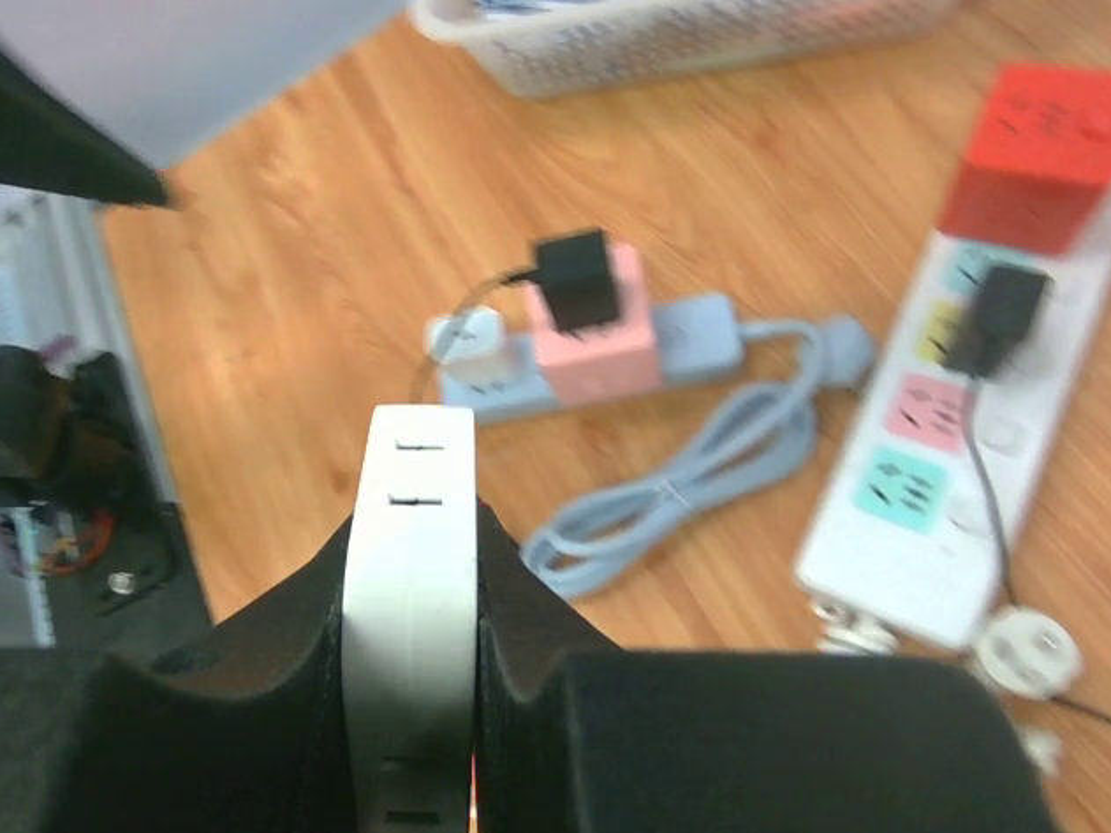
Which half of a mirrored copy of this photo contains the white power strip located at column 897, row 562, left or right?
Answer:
Left
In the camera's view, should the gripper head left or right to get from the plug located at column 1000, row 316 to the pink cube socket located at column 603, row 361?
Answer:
Left
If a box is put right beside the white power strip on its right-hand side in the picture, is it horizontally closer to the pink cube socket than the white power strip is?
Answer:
No
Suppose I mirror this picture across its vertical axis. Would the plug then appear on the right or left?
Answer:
Left
